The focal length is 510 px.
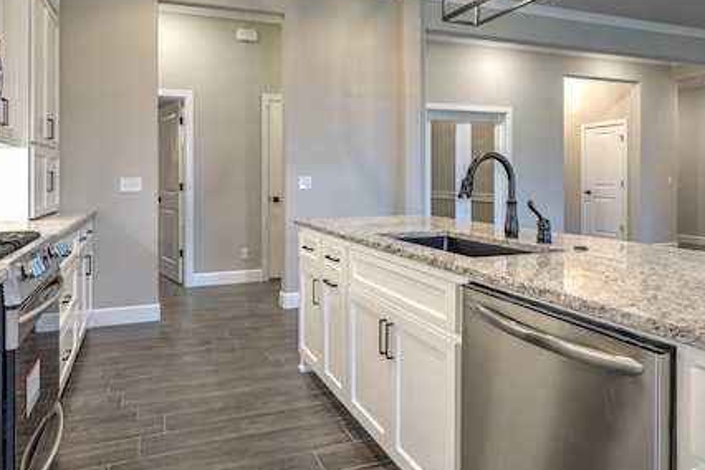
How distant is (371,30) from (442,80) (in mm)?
1890

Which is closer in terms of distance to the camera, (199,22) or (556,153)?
(199,22)

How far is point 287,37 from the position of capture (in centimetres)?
426

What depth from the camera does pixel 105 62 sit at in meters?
3.78

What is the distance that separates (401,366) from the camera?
186 cm

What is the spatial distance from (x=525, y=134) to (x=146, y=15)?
4700 mm

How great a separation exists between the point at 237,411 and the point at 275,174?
12.0ft

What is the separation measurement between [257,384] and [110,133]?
230 cm

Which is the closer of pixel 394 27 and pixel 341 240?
pixel 341 240

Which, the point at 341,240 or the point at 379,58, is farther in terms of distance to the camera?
the point at 379,58

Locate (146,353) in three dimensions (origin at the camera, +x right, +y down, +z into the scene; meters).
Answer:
(-1.34, 0.76, 3.37)

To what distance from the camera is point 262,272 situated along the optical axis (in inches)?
231

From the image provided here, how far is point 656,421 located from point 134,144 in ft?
12.7

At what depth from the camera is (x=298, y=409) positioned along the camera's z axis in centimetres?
259

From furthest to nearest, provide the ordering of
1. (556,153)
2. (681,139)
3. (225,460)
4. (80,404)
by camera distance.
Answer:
(681,139) → (556,153) → (80,404) → (225,460)

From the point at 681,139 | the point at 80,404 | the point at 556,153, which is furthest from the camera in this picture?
the point at 681,139

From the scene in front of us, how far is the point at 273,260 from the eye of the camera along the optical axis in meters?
5.92

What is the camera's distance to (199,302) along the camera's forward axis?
189 inches

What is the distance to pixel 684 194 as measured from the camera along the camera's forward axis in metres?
8.98

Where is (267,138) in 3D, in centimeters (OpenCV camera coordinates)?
(-97, -111, 571)

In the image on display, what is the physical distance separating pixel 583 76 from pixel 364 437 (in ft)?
20.6

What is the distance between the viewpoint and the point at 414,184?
4.64m

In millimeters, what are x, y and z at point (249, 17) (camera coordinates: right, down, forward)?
(-1014, -2139, 4847)
